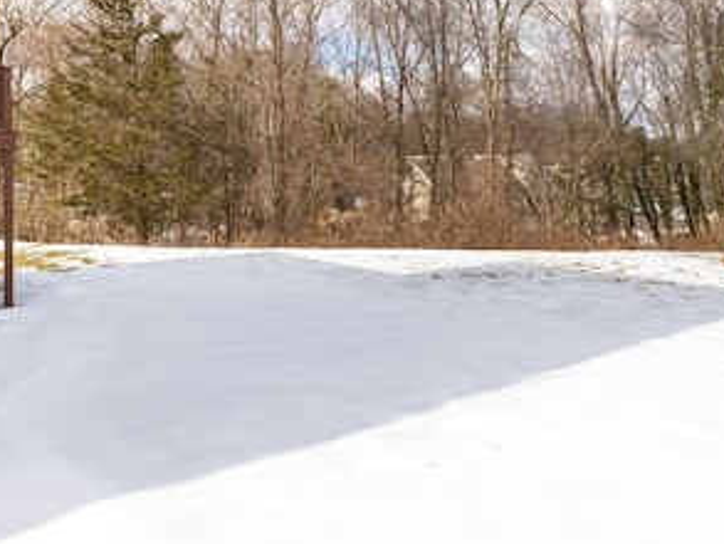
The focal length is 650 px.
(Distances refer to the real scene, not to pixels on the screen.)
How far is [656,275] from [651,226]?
30.4ft

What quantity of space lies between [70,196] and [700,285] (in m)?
14.9

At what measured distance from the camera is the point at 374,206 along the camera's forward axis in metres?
15.5

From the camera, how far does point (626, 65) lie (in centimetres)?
1613

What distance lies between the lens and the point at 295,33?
54.4 ft

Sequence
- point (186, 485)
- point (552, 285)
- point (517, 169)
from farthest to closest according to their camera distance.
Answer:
1. point (517, 169)
2. point (552, 285)
3. point (186, 485)

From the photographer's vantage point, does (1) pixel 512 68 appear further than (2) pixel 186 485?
Yes

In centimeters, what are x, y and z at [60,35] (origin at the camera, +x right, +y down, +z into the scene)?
(-783, -645, 1915)

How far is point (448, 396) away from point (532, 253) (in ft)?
22.9

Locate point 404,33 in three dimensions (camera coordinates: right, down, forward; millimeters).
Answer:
(1164, -6577, 17476)

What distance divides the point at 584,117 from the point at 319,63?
23.5 ft

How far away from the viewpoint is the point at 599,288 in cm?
702

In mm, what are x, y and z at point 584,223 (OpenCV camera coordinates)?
(5848, -1191, 16236)

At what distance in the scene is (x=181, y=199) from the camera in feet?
53.9

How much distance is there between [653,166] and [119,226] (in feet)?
43.9

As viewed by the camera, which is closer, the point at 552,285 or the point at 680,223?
the point at 552,285

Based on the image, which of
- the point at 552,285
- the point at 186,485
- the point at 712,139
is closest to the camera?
the point at 186,485

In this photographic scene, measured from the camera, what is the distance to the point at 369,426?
3.63 metres

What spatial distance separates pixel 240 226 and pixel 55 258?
6322 millimetres

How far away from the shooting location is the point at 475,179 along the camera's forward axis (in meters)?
15.6

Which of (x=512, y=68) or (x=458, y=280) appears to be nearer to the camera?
(x=458, y=280)

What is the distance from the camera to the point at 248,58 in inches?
655

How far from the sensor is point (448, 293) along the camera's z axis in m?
7.07
